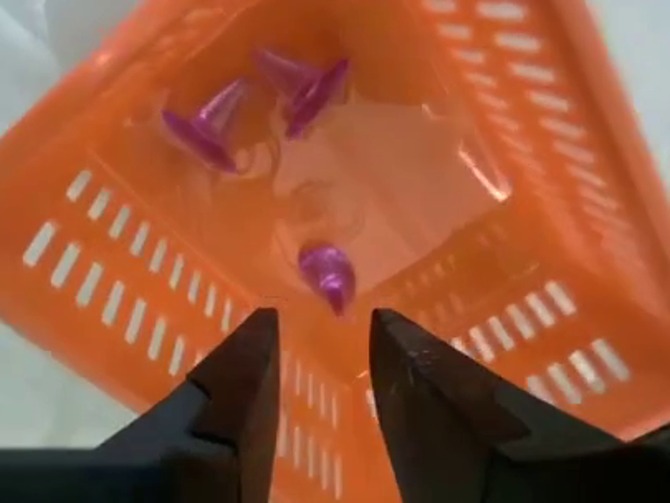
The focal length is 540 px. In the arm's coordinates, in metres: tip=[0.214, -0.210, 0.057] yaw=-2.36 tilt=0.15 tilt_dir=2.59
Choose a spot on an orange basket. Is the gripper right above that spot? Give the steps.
Orange basket: at (472, 176)
Going straight down, the gripper lands at: (313, 216)
Error right in the picture ~ 0.047 m
Error up in the picture ~ 0.011 m
Picture right, in the arm's axes = (cos(yaw), sin(yaw)) = (cos(-2.36), sin(-2.36)) = (-0.710, -0.704)
Picture up, in the arm's axes = (-sin(yaw), cos(yaw)) = (0.704, -0.710)
Move = error right * picture right + error up * picture up = 0.047 * (-0.710, -0.704) + 0.011 * (0.704, -0.710) = (-0.026, -0.041) m
New position = tip + move = (0.214, -0.210) + (-0.026, -0.041) = (0.188, -0.251) m
Distance to move = sqrt((-0.026)**2 + (-0.041)**2) = 0.049 m
Lined up (within 0.02 m)? 0.049 >= 0.02, so no
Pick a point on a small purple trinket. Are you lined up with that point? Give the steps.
Small purple trinket: at (328, 270)
Going straight down, the gripper lands at: (313, 216)
Error right in the picture ~ 0.004 m
Error up in the picture ~ -0.018 m
Picture right, in the arm's axes = (cos(yaw), sin(yaw)) = (cos(-2.36), sin(-2.36)) = (-0.710, -0.704)
Picture up, in the arm's axes = (-sin(yaw), cos(yaw)) = (0.704, -0.710)
Move = error right * picture right + error up * picture up = 0.004 * (-0.710, -0.704) + (-0.018) * (0.704, -0.710) = (-0.016, 0.010) m
New position = tip + move = (0.214, -0.210) + (-0.016, 0.010) = (0.198, -0.200) m
Distance to move = sqrt((-0.016)**2 + 0.010**2) = 0.019 m
Lined up (within 0.02 m)? 0.019 < 0.02, so yes
